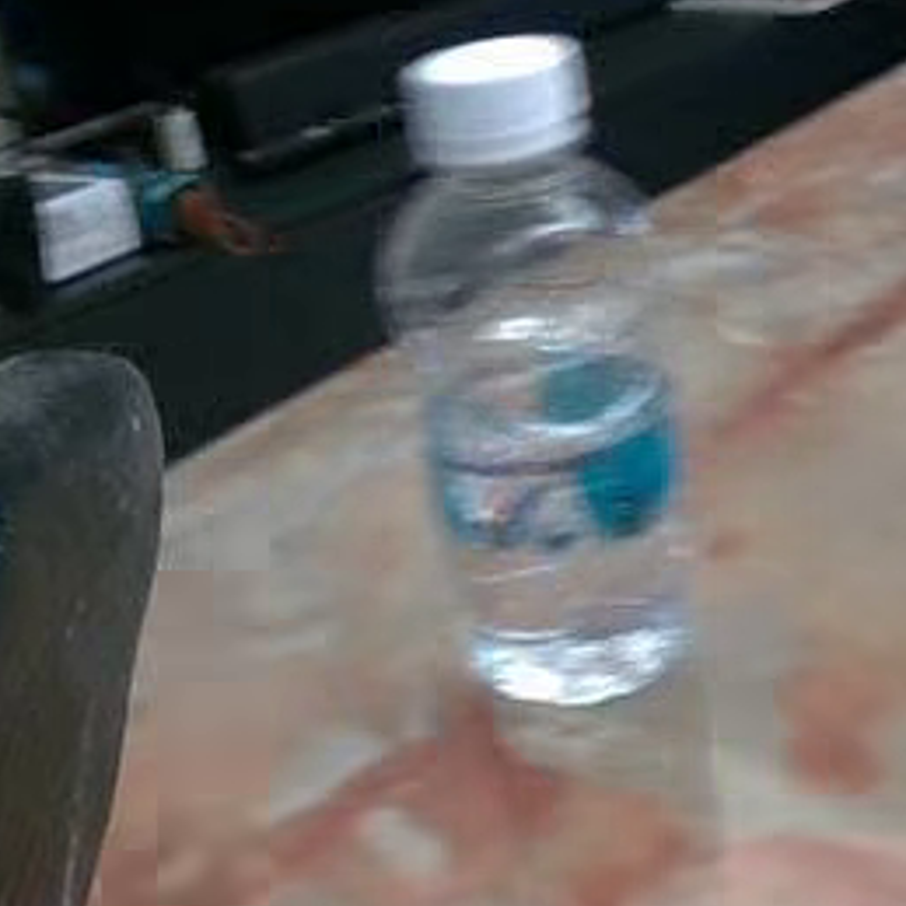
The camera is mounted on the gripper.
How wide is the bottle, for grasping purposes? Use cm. About 4.6 cm
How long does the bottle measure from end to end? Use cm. About 13.5 cm
